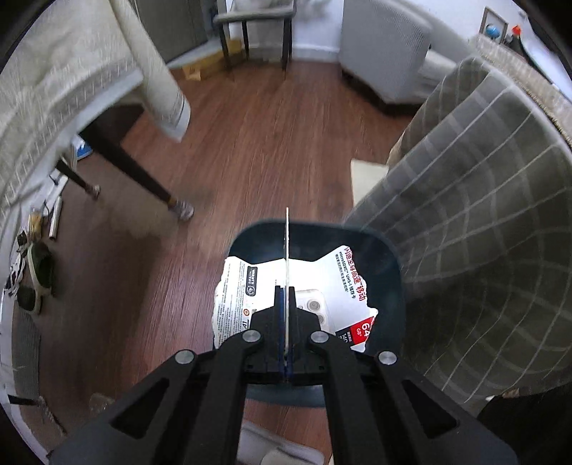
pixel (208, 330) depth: 49 cm
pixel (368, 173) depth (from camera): 69 cm
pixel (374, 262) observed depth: 31 cm
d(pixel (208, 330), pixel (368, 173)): 68 cm
